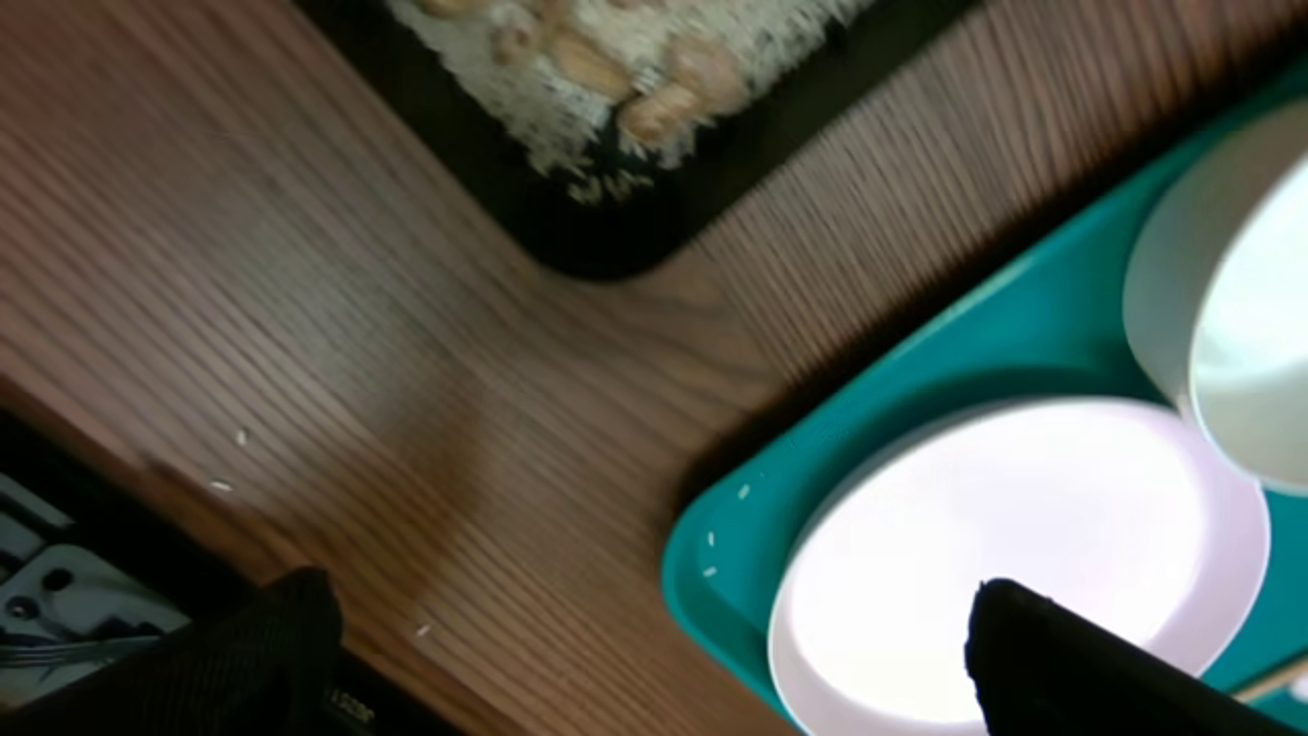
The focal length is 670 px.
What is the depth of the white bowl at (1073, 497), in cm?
24.0
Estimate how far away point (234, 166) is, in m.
0.18
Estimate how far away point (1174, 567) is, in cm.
26.6
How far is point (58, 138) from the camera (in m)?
0.17
